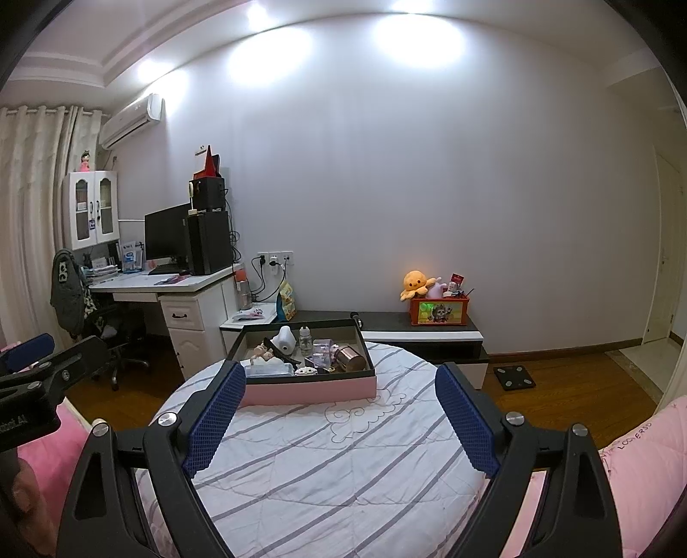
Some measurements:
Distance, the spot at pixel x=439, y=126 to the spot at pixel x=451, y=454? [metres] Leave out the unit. 1.64
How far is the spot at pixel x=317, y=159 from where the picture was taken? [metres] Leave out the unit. 1.45
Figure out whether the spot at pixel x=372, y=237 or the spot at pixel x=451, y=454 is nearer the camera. spot at pixel x=451, y=454
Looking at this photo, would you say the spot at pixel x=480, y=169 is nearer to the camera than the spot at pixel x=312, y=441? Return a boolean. False
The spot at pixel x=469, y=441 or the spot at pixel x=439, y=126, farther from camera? spot at pixel x=439, y=126
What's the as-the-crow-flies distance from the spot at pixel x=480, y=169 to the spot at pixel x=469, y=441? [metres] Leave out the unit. 1.68
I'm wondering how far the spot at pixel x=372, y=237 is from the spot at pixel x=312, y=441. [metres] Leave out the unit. 1.34
